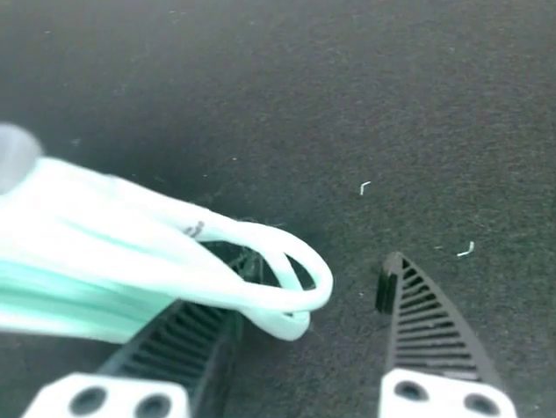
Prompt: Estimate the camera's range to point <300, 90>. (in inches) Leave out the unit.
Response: 9.8

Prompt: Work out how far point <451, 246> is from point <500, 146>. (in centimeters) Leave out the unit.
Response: 6.6

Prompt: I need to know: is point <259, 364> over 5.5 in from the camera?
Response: yes

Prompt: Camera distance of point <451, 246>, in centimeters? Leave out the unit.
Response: 19.2

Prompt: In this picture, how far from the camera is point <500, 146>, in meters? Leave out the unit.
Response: 0.212

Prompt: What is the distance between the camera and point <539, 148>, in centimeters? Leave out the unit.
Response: 20.8

